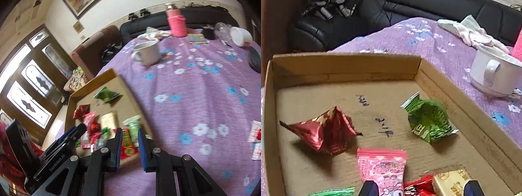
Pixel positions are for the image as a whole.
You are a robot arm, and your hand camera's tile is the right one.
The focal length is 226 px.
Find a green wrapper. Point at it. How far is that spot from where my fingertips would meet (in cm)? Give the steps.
Where the fingertips would meet: at (421, 185), depth ≈ 13.1 cm
Green wrapper: at (429, 118), depth ≈ 22.2 cm
Forward = object depth - fingertip depth = 22.2 - 13.1 = 9.1 cm
Right of the fingertips ≈ 0.7 cm
Down from the fingertips ≈ -4.3 cm
Total distance = sqrt(forward^2 + right^2 + down^2) = sqrt(9.1^2 + 0.7^2 + (-4.3)^2) = 10.1 cm
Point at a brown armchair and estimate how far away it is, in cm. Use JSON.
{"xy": [276, 0], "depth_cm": 86.3}
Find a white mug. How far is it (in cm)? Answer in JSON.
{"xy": [493, 72], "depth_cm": 29.9}
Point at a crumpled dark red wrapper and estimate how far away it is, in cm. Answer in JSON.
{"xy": [322, 129], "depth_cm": 15.9}
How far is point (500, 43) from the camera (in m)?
0.567
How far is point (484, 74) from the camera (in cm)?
30.7
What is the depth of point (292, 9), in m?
1.004
